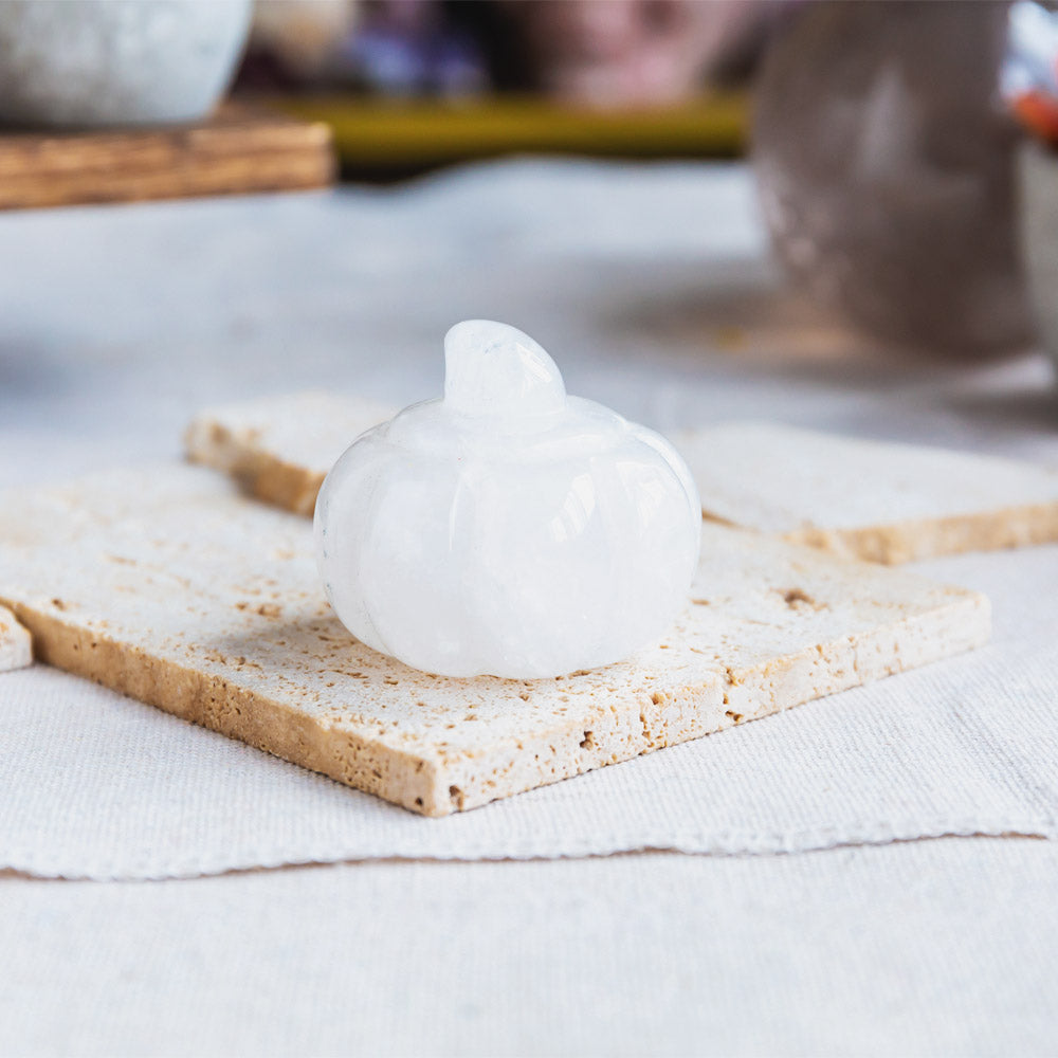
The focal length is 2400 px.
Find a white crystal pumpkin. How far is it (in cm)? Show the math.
Pixel: (506, 523)
Endpoints: (315, 516), (699, 529)
Apparent span = √((699 - 315)² + (529 - 516)²) = 384 px
True span ≈ 5.0 cm
Distance from the camera = focal length × true span / apparent span = 2400 × 5.0 / 384 = 31.2 cm
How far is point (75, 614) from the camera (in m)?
0.334
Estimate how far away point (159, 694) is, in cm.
32.4
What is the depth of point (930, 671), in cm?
33.2
